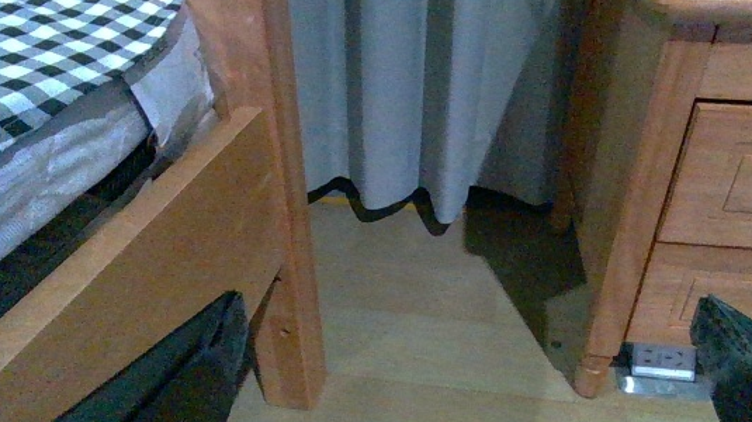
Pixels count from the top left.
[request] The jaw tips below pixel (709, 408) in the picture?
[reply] no
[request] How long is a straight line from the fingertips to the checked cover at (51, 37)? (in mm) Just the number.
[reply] 328
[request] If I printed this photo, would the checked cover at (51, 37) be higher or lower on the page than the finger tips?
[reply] higher
